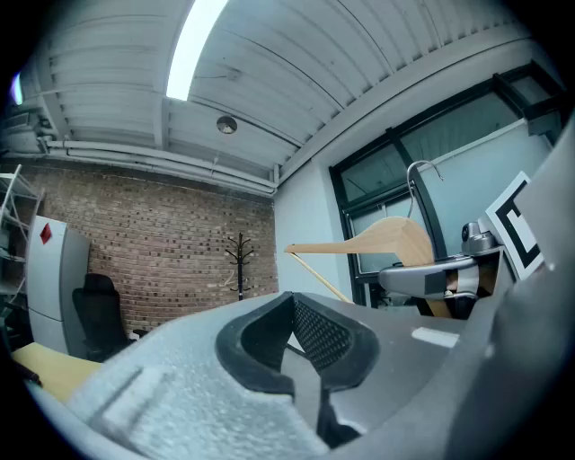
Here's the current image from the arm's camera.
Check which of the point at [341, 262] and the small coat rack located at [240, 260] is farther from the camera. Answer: the small coat rack located at [240, 260]
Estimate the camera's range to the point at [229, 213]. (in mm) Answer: 1871 millimeters
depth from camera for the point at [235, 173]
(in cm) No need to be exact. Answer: 164 centimeters
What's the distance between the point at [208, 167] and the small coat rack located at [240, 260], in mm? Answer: 1223 millimeters
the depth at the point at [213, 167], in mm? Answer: 1468 millimeters
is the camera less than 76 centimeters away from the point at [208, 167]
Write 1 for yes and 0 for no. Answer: 0
